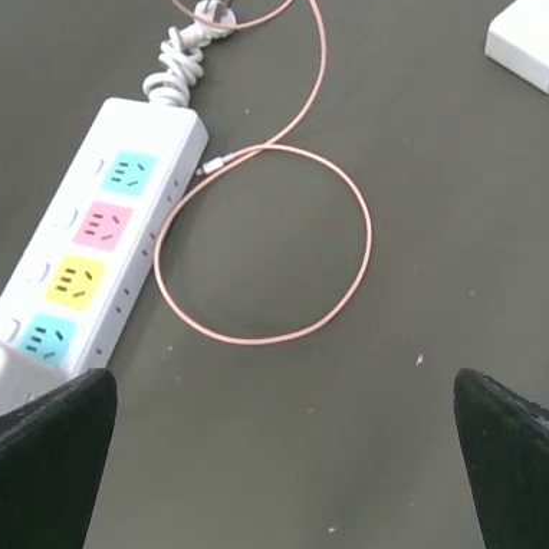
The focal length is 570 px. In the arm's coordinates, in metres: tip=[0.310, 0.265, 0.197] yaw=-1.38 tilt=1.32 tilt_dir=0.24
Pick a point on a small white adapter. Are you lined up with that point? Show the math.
Small white adapter: at (546, 33)
Spot straight below the gripper: (349, 479)
Offset right in the picture: about 0.145 m
Offset up in the picture: about 0.271 m
Picture right, in the arm's axes = (cos(yaw), sin(yaw)) = (cos(-1.38), sin(-1.38)) = (0.190, -0.982)
Picture up, in the arm's axes = (-sin(yaw), cos(yaw)) = (0.982, 0.190)
Move = offset right * picture right + offset up * picture up = 0.145 * (0.190, -0.982) + 0.271 * (0.982, 0.190) = (0.294, -0.091) m
Target = tip + move = (0.310, 0.265) + (0.294, -0.091) = (0.604, 0.174) m
Distance to move = sqrt(0.294^2 + (-0.091)^2) = 0.308 m
Lined up (within 0.02 m)? 0.308 >= 0.02, so no
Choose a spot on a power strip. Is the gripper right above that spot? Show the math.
Power strip: at (58, 319)
Spot straight below the gripper: (349, 479)
Offset right in the picture: about -0.174 m
Offset up in the picture: about 0.095 m
Picture right, in the arm's axes = (cos(yaw), sin(yaw)) = (cos(-1.38), sin(-1.38)) = (0.190, -0.982)
Picture up, in the arm's axes = (-sin(yaw), cos(yaw)) = (0.982, 0.190)
Move = offset right * picture right + offset up * picture up = -0.174 * (0.190, -0.982) + 0.095 * (0.982, 0.190) = (0.060, 0.189) m
Target = tip + move = (0.310, 0.265) + (0.060, 0.189) = (0.370, 0.454) m
Distance to move = sqrt(0.060^2 + 0.189^2) = 0.198 m
Lined up (within 0.02 m)? 0.198 >= 0.02, so no
